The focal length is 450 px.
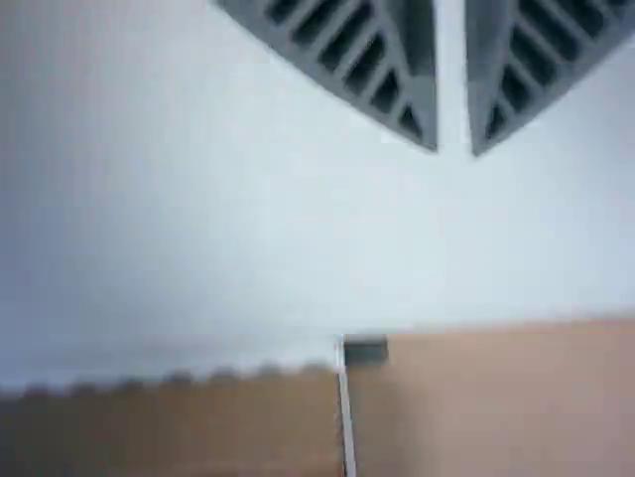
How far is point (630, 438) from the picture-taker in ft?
0.74

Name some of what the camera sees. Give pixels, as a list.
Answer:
- table [475,398]
